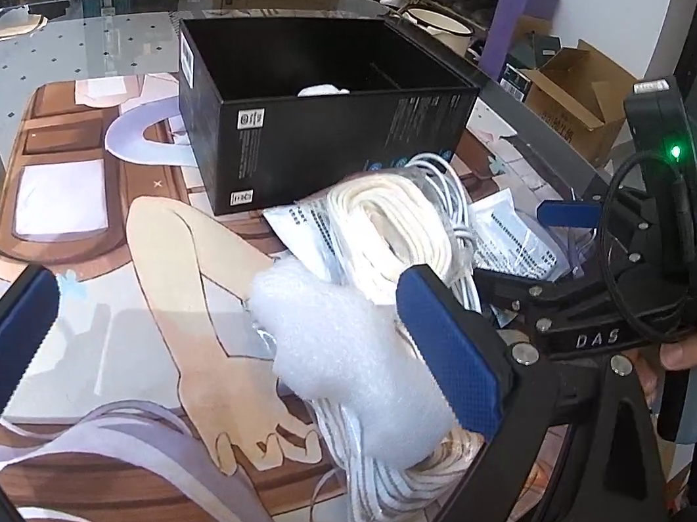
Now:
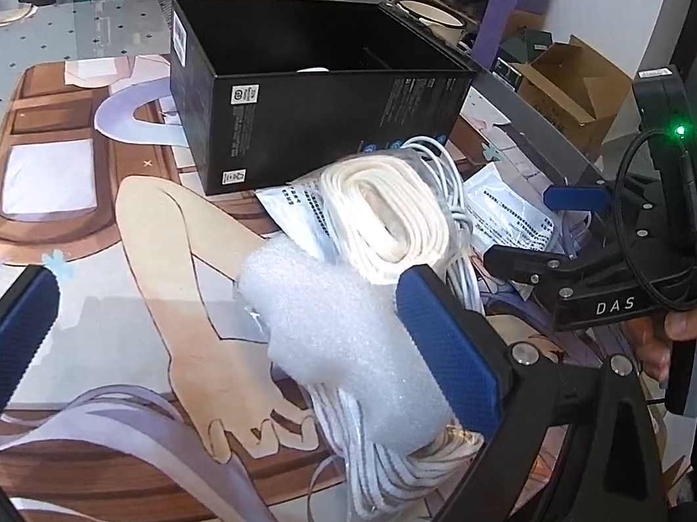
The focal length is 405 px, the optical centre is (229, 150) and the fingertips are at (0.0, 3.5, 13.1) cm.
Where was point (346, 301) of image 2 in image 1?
[349, 322]
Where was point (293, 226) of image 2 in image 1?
[300, 246]
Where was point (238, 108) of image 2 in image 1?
[244, 132]
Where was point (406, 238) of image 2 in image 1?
[410, 258]
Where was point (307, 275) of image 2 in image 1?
[313, 295]
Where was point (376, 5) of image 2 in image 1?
[381, 21]
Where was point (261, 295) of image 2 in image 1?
[267, 313]
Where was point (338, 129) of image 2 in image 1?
[344, 148]
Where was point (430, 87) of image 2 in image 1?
[434, 105]
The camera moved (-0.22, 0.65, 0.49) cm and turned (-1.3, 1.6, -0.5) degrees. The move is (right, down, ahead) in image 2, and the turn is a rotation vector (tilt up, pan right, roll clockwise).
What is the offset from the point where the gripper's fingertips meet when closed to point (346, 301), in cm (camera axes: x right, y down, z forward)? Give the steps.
Match in image 1: (349, 322)
Lens distortion: too large to triangulate
Depth by eye ≈ 13.2 cm
Right of the camera ≈ 4.1 cm
Down from the camera ≈ 5.3 cm
Offset = (right, down, depth) - fingertips = (4.1, 5.3, 13.2) - (0.0, 3.5, 13.1) = (4.1, 1.8, 0.1) cm
Would the fingertips close on that exact spot? maybe
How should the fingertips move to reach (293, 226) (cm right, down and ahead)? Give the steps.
Match in image 1: (300, 246)
Lens distortion: too large to triangulate
Depth by eye ≈ 20.0 cm
Right of the camera = (x - centre x) × depth / focal length = (293 - 229) × 20.0 / 405 = 3.2 cm
Down from the camera = (y - centre y) × depth / focal length = (226 - 150) × 20.0 / 405 = 3.8 cm
Offset = (right, down, depth) - fingertips = (3.2, 3.8, 20.0) - (0.0, 3.5, 13.1) = (3.2, 0.3, 6.9) cm
Would the fingertips close on that exact spot? no
